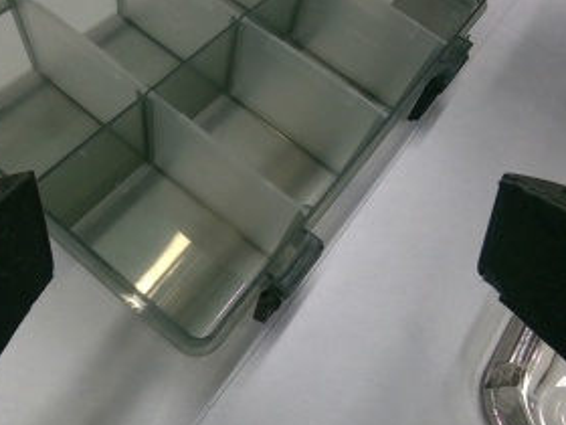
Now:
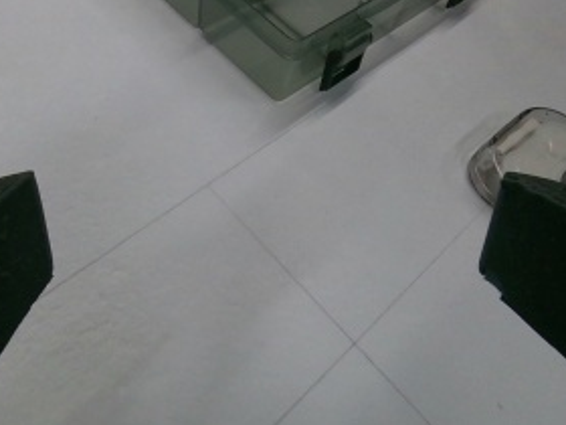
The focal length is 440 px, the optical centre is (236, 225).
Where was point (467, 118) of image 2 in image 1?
[466, 301]
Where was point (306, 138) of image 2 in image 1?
[245, 408]
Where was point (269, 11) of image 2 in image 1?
[165, 174]
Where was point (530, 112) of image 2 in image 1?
hidden
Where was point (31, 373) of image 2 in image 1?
out of view
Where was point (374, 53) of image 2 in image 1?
[325, 216]
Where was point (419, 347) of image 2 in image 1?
out of view
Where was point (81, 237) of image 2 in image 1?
out of view
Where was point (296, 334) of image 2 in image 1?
out of view
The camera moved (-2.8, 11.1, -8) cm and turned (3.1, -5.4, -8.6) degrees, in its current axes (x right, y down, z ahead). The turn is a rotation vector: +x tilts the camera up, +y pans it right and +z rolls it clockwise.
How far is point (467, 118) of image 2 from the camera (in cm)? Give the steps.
Match in image 1: (466, 301)
Lens distortion: small
With the camera's turn undone = (466, 301) rotated by (-3.1, 5.4, 8.6) degrees = (508, 370)
Parallax in y = 370 - 118 = 252 px
Pixels from centre = 370 - 225 = 145 px
Depth = (focal length * move down - pixels from centre * move ahead) / parallax = (440 * 11.1 - 145 * (-8)) / 252 = (4884 - (-1160)) / 252 = 6044 / 252 = 24.0 cm
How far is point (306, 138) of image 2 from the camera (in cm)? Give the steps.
Match in image 1: (245, 408)
Lens distortion: small
With the camera's turn undone = (245, 408) rotated by (-3.1, 5.4, 8.6) degrees = (257, 440)
Parallax in y = 440 - 138 = 302 px
Pixels from centre = 440 - 225 = 215 px
Depth = (focal length * move down - pixels from centre * move ahead) / parallax = (440 * 11.1 - 215 * (-8)) / 302 = (4884 - (-1720)) / 302 = 6604 / 302 = 21.9 cm
